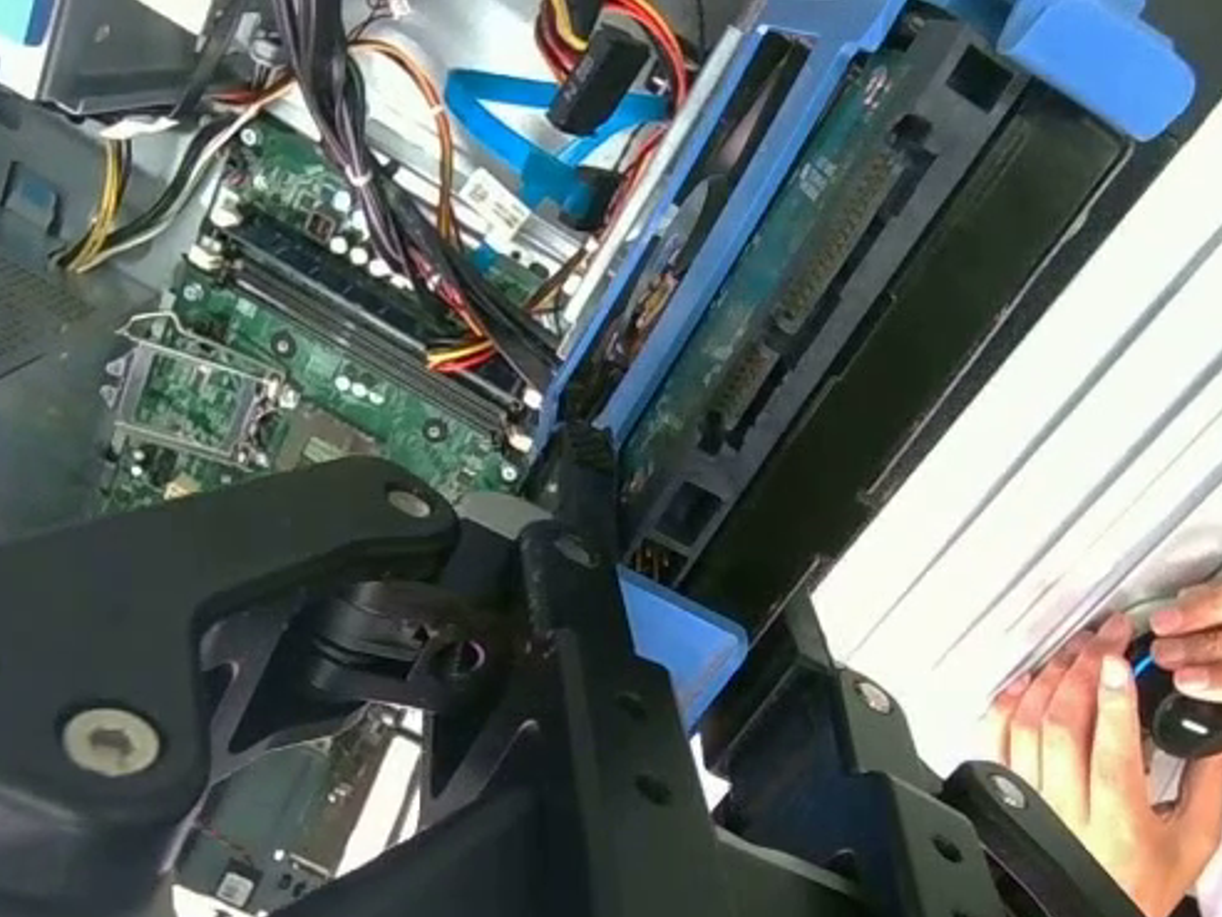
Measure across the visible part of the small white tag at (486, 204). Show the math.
Physical size ≈ 2.4 cm
Endpoints: (467, 185), (516, 234)
Size in pixels = √((516 - 467)² + (234 - 185)²) = 69 px
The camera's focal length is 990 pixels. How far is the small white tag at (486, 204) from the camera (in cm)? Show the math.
Depth = focal length × physical size / size in pixels = 990 × 2.4 / 69 = 34.4 cm
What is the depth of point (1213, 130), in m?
0.38
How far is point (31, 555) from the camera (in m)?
0.08
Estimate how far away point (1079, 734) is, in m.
0.47
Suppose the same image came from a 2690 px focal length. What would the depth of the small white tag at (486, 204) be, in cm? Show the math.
Depth = focal length × physical size / size in pixels = 2690 × 2.4 / 69 = 93.6 cm
